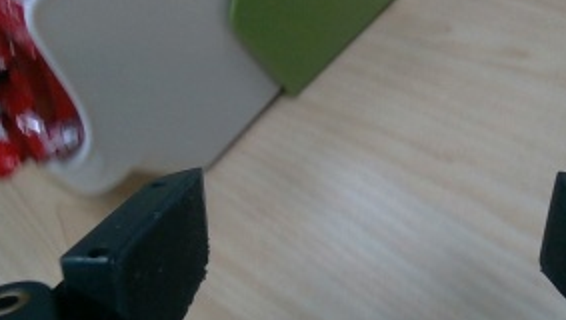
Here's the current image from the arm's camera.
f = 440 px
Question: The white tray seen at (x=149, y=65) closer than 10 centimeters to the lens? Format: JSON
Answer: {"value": false}

